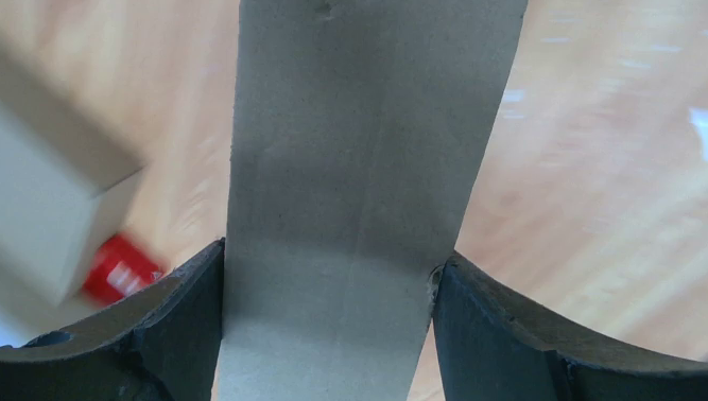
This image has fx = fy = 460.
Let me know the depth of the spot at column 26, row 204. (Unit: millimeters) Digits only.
401

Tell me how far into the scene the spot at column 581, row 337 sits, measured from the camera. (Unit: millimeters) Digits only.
78

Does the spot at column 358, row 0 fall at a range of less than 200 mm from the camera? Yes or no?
Yes

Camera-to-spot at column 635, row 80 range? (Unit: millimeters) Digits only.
254

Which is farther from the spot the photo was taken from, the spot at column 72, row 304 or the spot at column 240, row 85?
spot at column 72, row 304

